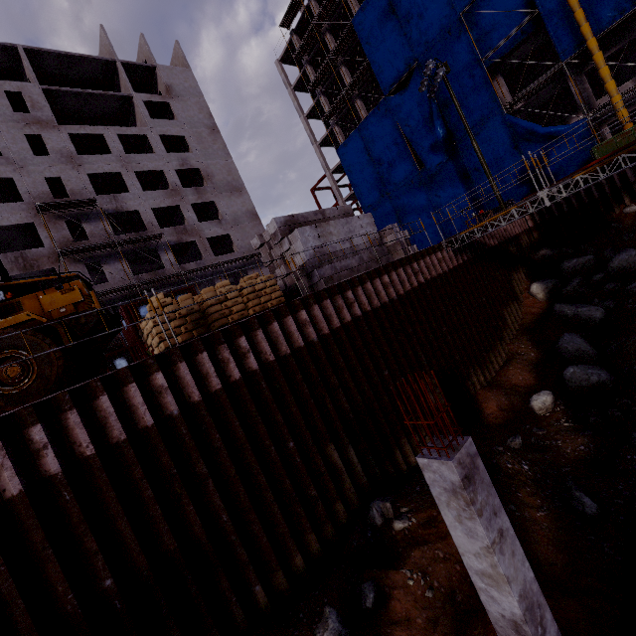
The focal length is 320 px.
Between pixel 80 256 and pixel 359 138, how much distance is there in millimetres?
29437

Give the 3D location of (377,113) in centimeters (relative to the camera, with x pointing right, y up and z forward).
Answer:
(599, 2069, 3222)

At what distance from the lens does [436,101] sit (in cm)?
2802

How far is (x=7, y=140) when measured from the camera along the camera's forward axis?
26016 millimetres

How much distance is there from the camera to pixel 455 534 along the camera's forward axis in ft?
15.3

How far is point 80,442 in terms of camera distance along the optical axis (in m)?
5.59

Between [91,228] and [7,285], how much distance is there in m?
24.3

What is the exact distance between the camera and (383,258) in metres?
12.7

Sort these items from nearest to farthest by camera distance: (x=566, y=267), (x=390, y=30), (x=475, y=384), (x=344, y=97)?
1. (x=475, y=384)
2. (x=566, y=267)
3. (x=390, y=30)
4. (x=344, y=97)

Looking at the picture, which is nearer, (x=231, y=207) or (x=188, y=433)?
(x=188, y=433)

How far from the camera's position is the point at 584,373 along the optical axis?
11.0 m

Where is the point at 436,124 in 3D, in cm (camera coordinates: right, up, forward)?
(1051, 1710, 2814)

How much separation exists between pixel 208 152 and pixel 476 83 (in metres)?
27.6

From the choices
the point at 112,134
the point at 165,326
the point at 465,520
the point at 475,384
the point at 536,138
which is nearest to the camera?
the point at 465,520

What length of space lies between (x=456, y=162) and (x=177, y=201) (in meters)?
27.4

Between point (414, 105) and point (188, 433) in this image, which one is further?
point (414, 105)

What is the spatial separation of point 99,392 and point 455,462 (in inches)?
242

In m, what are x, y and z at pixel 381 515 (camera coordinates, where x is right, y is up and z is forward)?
(1.45, -4.55, 7.33)

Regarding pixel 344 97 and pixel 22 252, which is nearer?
pixel 22 252

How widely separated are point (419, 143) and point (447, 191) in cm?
520

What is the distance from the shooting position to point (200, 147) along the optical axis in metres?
36.1

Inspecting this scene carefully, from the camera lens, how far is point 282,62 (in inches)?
1647

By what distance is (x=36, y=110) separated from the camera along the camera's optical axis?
27750 mm
